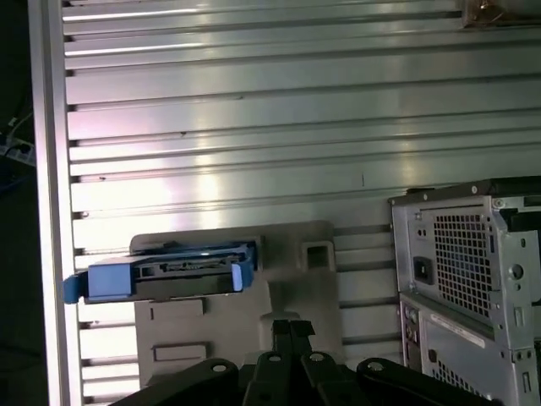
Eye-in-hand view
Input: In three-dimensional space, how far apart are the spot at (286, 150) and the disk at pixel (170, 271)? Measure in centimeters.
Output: 21.0 cm.
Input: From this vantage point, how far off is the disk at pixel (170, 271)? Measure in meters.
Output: 0.213 m.
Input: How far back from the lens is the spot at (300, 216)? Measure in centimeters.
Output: 37.2 cm.
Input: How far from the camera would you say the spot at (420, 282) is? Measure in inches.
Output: 13.1 in.
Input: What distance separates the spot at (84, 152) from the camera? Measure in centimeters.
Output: 37.2 cm.
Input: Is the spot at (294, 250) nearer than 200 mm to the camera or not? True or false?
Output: False.
